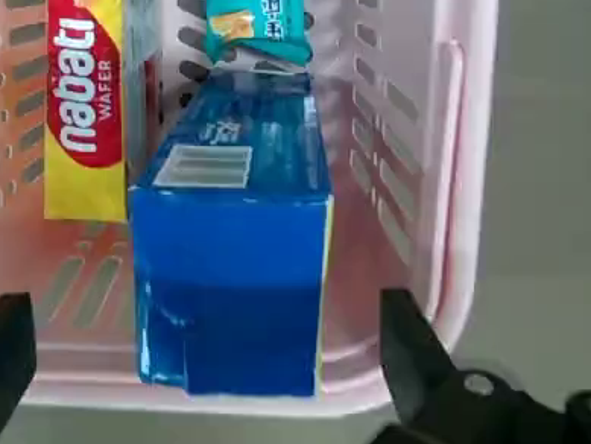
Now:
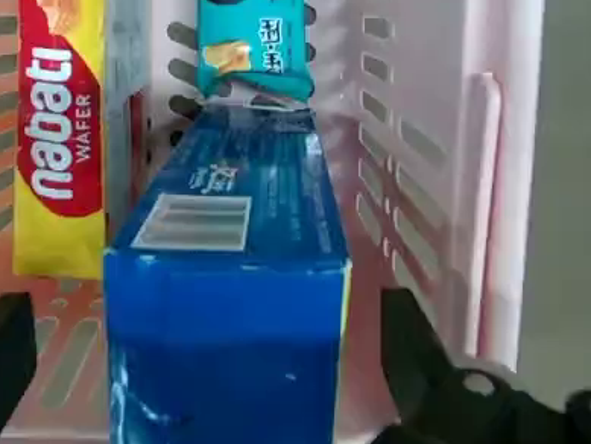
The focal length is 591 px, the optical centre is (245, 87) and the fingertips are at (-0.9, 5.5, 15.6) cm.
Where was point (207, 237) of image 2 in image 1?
[214, 178]
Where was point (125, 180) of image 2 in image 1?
[141, 135]
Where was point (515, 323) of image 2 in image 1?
[473, 267]
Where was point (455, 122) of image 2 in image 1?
[427, 83]
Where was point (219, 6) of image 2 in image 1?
out of view
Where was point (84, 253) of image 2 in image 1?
[106, 198]
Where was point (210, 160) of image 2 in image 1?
[217, 117]
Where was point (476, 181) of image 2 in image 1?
[442, 135]
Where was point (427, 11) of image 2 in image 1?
out of view
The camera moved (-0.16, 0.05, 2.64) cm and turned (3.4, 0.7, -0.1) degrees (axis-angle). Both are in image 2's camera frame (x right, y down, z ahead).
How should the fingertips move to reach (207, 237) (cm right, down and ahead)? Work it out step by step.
Same point in image 1: (214, 178)
Lens distortion: small
Corrected for the turn = (214, 178) rotated by (-3.4, -0.7, 0.1) degrees = (206, 214)
Disparity in y = 214 − 237 = -23 px
Pixels from centre = 214 − 87 = 127 px
Depth = (focal length × move down − pixels from centre × move ahead) ÷ disparity = (591 × 0.05 − 127 × 2.64) ÷ (-23) = (29.55 − 335.28) ÷ (-23) = -305.73 ÷ (-23) = 13.3 cm
Right of the camera = (x − centre x) × depth ÷ focal length = (207 − 245) × 13.3 ÷ 591 = -0.9 cm
Down from the camera = (y − centre y) × depth ÷ focal length = (237 − 87) × 13.3 ÷ 591 = 3.4 cm
Offset = (right, down, depth) − fingertips = (-0.9, 3.4, 13.3) − (-0.9, 5.5, 15.6) = (0.0, -2.1, -2.3) cm
Between the fingers? no
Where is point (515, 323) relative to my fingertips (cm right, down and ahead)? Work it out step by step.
Same point in image 1: (473, 267)
Lens distortion: small
Corrected for the turn = (473, 267) rotated by (-3.4, -0.7, 0.1) degrees = (469, 306)
Disparity in x = 469 − 515 = -46 px
Pixels from centre = 469 − 245 = 224 px
Depth = (focal length × move right − pixels from centre × move ahead) ÷ disparity = (591 × (-0.16) − 224 × 2.64) ÷ (-46) = (-94.56 − 591.36) ÷ (-46) = -685.92 ÷ (-46) = 14.9 cm
Right of the camera = (x − centre x) × depth ÷ focal length = (515 − 245) × 14.9 ÷ 591 = 6.8 cm
Down from the camera = (y − centre y) × depth ÷ focal length = (323 − 87) × 14.9 ÷ 591 = 5.9 cm
Offset = (right, down, depth) − fingertips = (6.8, 5.9, 14.9) − (-0.9, 5.5, 15.6) = (7.7, 0.4, -0.7) cm
Between the fingers? no
